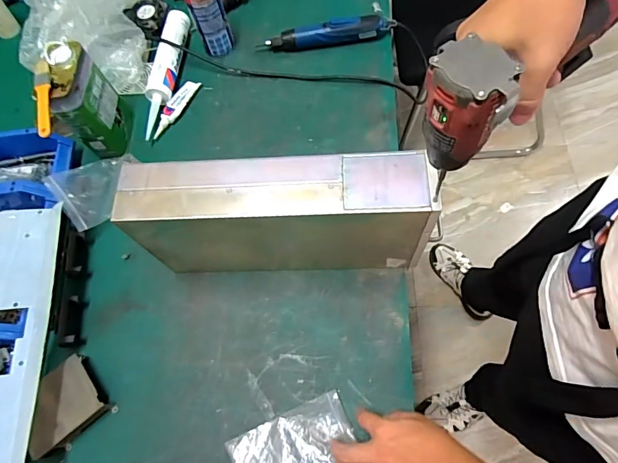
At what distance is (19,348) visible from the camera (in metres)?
0.597

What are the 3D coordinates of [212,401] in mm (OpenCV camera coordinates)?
(-143, 251, 606)

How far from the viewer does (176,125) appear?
81.4 centimetres

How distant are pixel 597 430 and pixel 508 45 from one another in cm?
36.7

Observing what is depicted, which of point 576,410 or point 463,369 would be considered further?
point 463,369

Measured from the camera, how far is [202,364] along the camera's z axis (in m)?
0.627

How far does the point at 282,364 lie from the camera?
617 millimetres

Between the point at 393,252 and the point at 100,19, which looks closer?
the point at 393,252

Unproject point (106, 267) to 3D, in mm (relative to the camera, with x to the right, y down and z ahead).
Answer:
(-348, 62, 707)

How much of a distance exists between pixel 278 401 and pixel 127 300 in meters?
0.301

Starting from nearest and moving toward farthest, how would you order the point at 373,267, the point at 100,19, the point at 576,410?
the point at 576,410, the point at 373,267, the point at 100,19

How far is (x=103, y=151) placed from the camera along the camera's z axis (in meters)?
0.775

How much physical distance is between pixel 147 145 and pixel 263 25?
400mm

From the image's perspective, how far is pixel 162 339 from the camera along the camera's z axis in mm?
647

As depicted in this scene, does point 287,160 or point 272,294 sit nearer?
point 287,160

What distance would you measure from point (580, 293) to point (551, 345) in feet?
0.259

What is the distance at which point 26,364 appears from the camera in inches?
23.16

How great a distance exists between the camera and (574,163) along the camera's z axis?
151.0 cm

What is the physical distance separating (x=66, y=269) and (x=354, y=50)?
0.692 metres

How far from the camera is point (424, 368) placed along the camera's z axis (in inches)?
50.53

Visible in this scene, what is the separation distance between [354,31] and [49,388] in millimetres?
828

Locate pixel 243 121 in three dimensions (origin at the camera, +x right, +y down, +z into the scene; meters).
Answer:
(-0.129, -0.219, 0.814)

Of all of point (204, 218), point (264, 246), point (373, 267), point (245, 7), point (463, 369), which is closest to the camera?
point (204, 218)
